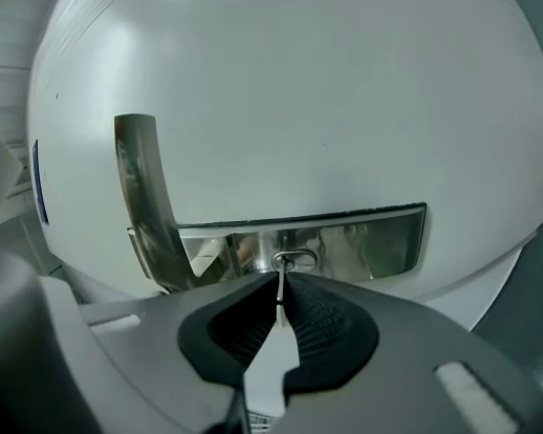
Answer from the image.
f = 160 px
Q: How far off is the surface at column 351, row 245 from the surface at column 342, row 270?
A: About 33 mm
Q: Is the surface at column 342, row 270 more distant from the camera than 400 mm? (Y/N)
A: N
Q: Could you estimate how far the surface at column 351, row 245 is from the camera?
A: About 161 mm
